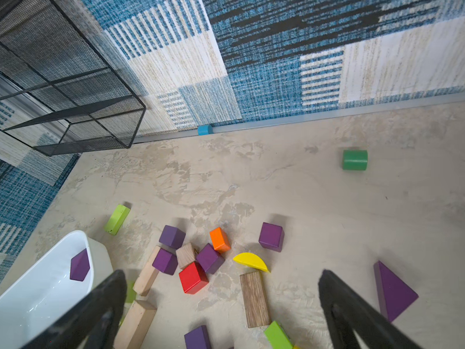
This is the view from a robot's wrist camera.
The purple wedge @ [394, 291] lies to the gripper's right.
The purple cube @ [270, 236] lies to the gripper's right.
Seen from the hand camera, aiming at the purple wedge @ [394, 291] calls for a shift down.
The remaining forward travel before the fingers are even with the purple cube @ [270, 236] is six inches.
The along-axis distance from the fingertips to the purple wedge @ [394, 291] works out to three inches.
